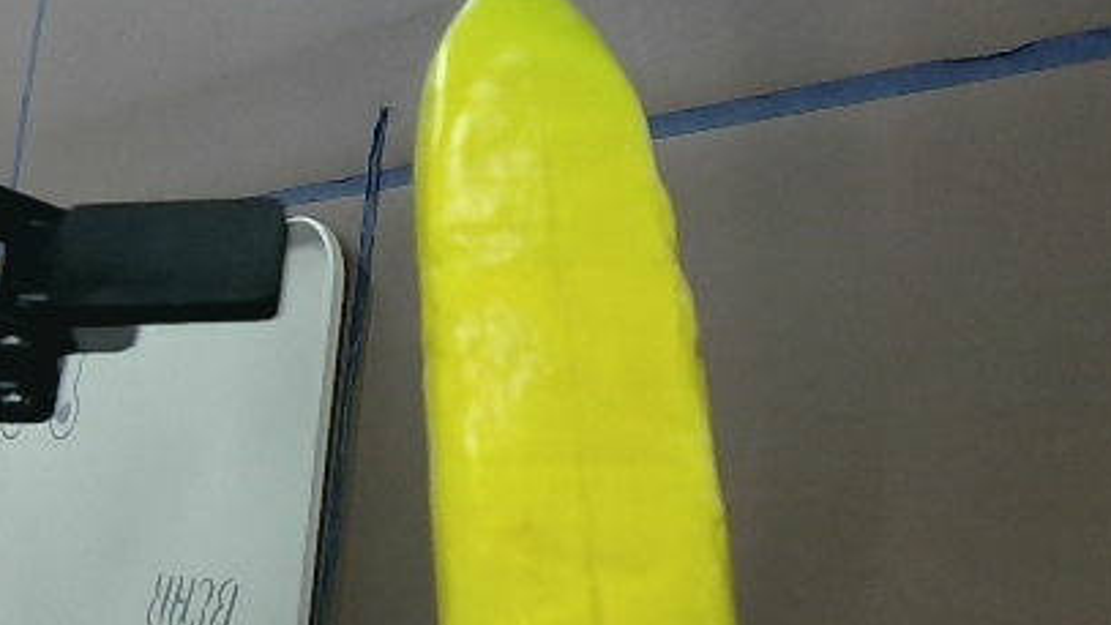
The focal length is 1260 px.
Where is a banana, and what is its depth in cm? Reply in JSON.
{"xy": [588, 612], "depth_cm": 11.9}
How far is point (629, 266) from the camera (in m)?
0.129
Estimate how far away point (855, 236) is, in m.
0.424
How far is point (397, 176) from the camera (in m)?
0.598
